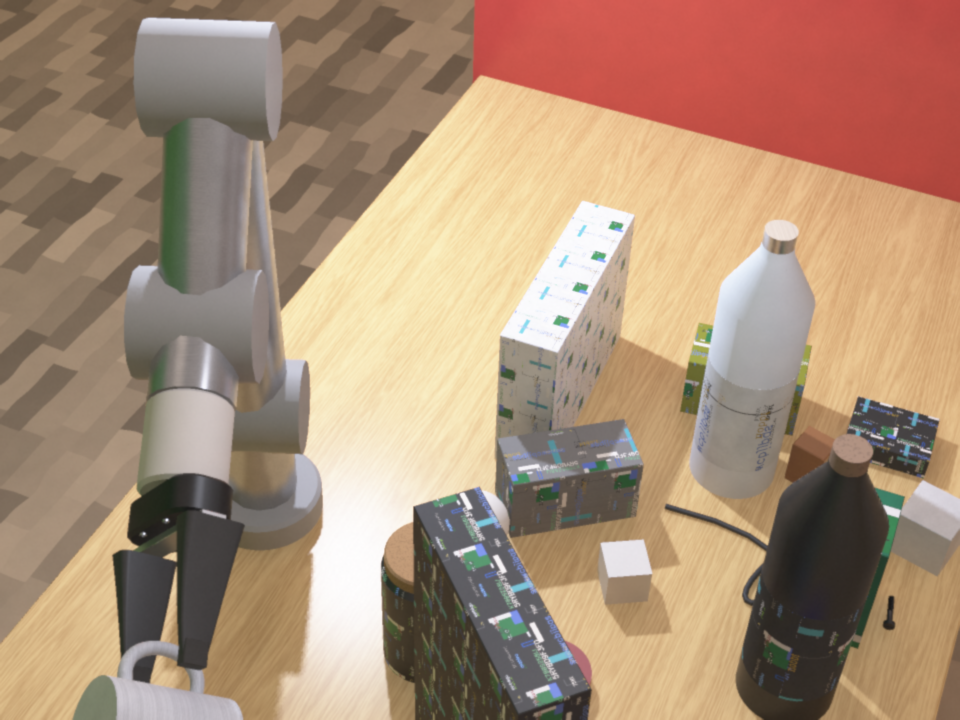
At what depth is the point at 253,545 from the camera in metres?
1.408

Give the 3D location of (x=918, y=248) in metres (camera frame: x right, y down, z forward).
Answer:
(0.536, -0.136, 1.787)

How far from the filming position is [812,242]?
1.790m

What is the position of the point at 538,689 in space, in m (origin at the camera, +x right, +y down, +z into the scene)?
(0.038, 0.215, 0.955)

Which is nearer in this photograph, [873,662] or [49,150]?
[873,662]

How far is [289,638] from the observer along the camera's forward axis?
1.344 metres

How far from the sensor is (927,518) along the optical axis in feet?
4.583

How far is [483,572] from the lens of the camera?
1.024 m

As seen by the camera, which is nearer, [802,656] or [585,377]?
[802,656]

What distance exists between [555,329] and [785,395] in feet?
0.748

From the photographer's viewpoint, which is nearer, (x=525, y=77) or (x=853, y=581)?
(x=853, y=581)

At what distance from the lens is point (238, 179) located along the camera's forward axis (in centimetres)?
109.2

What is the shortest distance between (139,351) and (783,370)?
0.602 metres

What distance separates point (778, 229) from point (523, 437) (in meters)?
0.321

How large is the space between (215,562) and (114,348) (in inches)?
72.89

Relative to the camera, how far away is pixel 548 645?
98.0 centimetres

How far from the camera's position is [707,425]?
1.442m
